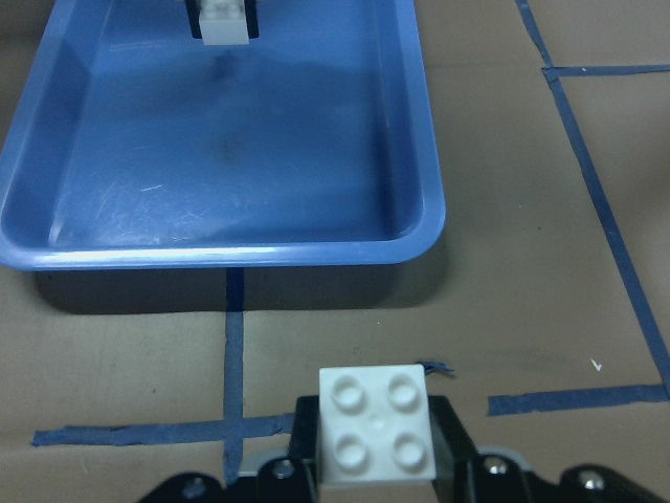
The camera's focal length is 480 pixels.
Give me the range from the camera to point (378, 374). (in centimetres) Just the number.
14.5
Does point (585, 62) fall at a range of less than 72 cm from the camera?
yes
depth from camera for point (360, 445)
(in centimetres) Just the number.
13.4
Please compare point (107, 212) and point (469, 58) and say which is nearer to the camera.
point (107, 212)
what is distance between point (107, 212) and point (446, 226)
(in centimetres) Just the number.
21.8
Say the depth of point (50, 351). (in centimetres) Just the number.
26.9
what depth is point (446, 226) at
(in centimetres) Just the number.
31.2
